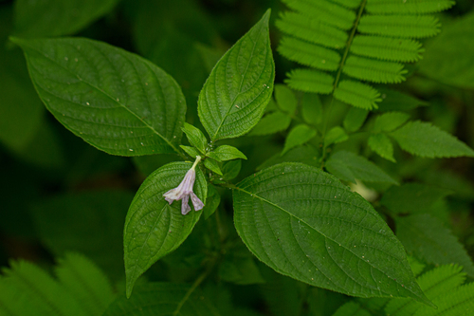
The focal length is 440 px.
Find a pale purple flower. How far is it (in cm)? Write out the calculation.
Position in the image: (186, 191)
Edges: (181, 213), (197, 156)
Apparent span = √((197 − 181)² + (213 − 156)²) = 59 px
True span ≈ 2.8 cm
Depth = focal length × true span / apparent span = 440 × 2.8 / 59 = 20.9 cm
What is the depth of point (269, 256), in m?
0.21
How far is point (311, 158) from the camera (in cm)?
26.9
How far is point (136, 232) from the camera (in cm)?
20.6
